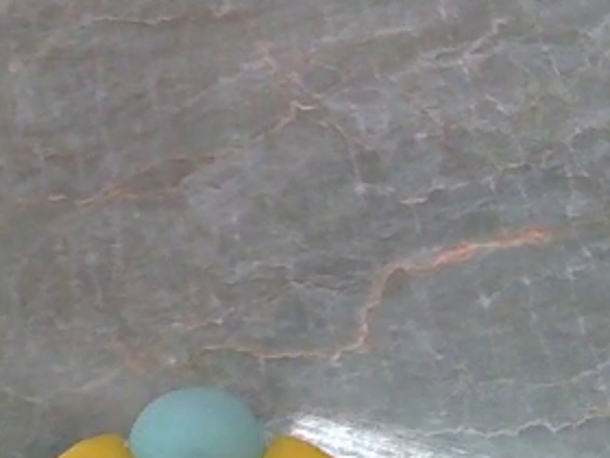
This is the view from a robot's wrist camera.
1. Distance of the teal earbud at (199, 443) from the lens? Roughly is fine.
Maybe 0.09 m.
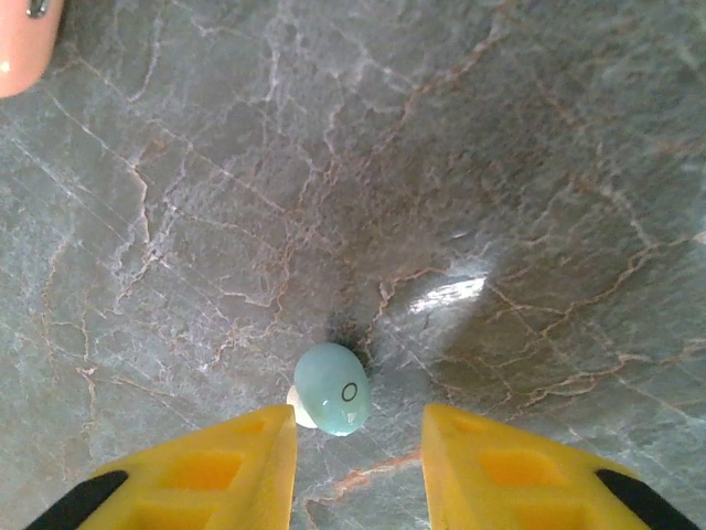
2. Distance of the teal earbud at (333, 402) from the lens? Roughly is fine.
Maybe 0.09 m.
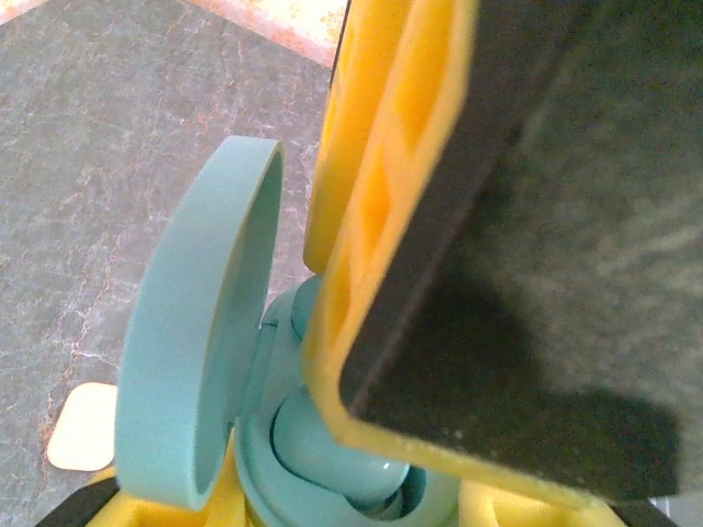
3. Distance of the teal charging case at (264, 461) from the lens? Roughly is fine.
Maybe 0.06 m.
